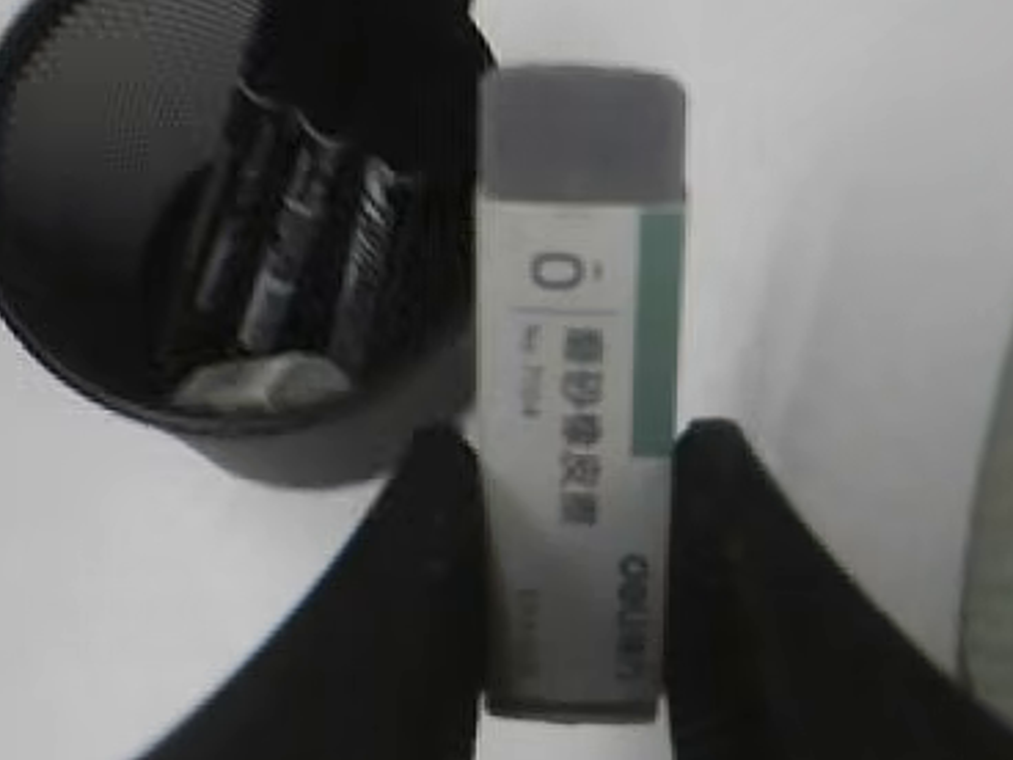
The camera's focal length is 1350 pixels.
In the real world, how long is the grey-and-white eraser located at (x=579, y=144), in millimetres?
54
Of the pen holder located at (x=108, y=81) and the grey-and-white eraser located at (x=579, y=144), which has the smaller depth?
grey-and-white eraser
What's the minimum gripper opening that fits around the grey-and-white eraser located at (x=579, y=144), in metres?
0.015
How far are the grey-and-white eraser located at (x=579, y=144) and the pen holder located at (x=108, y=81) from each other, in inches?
6.5
